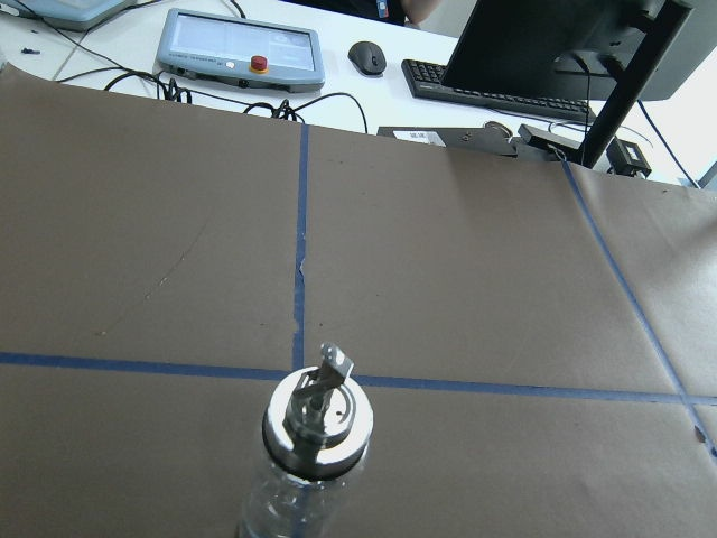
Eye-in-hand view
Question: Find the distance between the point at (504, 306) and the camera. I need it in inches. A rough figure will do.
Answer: 22 in

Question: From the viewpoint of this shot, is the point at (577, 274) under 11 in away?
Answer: nope

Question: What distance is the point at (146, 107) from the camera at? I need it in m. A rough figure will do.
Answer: 0.66 m

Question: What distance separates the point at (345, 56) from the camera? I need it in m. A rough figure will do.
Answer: 1.12 m

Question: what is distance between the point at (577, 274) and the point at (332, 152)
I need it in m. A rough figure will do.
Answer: 0.35 m

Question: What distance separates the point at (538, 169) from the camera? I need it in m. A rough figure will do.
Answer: 0.78 m

